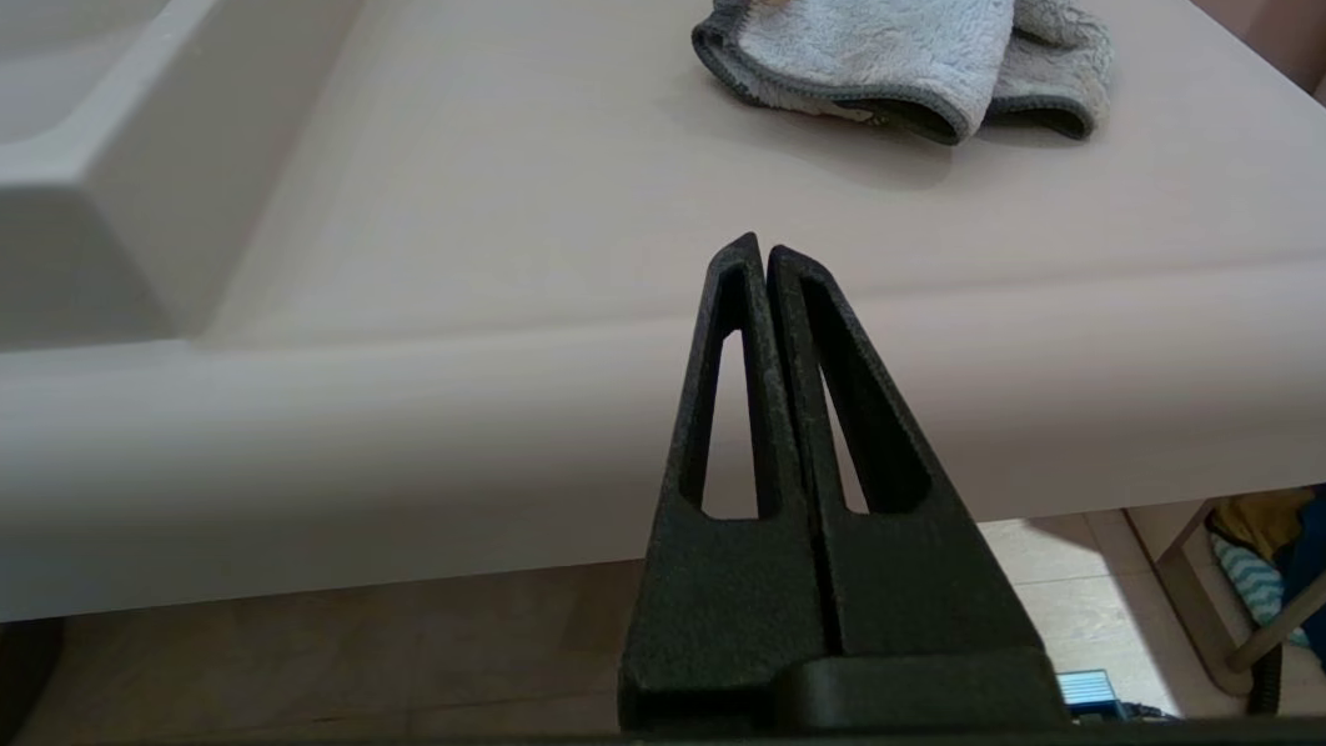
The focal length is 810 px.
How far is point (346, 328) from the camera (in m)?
0.220
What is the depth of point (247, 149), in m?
0.252
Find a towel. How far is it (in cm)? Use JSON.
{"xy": [929, 35], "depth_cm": 25.9}
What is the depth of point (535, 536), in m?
0.220
